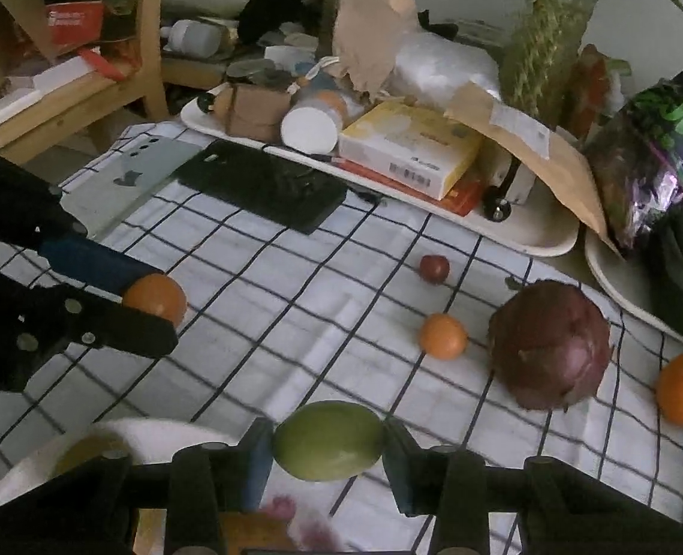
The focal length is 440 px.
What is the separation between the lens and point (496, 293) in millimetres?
323

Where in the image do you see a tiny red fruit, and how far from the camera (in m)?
(435, 269), 0.318 m

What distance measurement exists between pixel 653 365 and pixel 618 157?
18.6 centimetres

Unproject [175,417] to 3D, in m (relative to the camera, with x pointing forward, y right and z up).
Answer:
(0.234, -0.094, -0.078)

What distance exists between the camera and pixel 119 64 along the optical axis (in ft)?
2.274

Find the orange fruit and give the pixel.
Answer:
(156,297)

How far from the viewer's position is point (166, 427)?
0.197 meters

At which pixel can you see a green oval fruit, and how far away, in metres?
[330,448], 0.134 metres

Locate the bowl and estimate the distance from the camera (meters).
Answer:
(35, 471), 0.172 meters

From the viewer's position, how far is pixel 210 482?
0.257ft

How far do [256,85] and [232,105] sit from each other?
32 mm

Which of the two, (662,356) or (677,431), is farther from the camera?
(662,356)

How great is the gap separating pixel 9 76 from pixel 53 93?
118 mm

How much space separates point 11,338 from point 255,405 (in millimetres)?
162

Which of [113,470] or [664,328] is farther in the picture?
[664,328]

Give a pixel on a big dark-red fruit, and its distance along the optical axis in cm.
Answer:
[550, 347], 21.9 cm

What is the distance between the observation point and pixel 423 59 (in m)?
0.437

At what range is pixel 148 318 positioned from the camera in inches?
6.16

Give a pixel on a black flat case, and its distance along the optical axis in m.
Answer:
[262,186], 0.376 m

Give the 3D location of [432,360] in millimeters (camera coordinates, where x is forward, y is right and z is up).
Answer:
(278, 58, -52)

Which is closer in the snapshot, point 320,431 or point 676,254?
point 320,431

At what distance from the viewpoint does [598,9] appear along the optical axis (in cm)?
64.3

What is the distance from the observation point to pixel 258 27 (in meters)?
0.777
